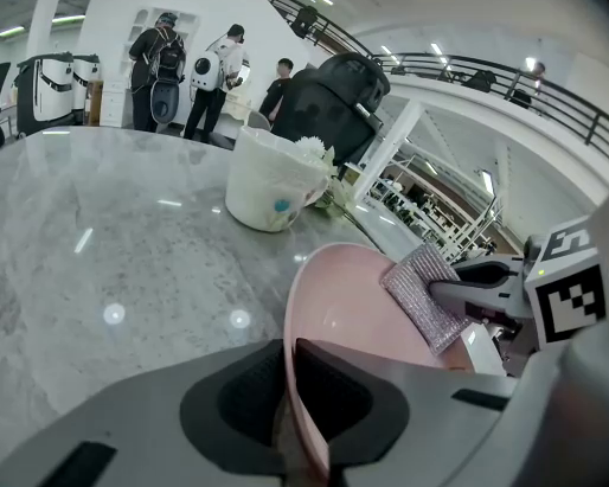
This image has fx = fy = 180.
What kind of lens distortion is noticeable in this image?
Wide-angle fisheye curvature
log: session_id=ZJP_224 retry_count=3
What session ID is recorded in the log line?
ZJP_224
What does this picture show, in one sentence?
Two grippers handle a pink dish and a silvery scrubbing pad over a marbled table in a large indoor space with people in the background.
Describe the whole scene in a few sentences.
A gripper in the foreground holds the edge of a pink dish above a shiny grey marbled table, while another gripper on the right presses a silvery sponge-like pad against it. A white cup-like container with white flowers beside it stands on the table. Behind it, several people stand in a bright white room with an upper level and black railings.
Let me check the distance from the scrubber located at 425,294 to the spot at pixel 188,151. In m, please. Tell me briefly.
Estimated: 0.428 m.
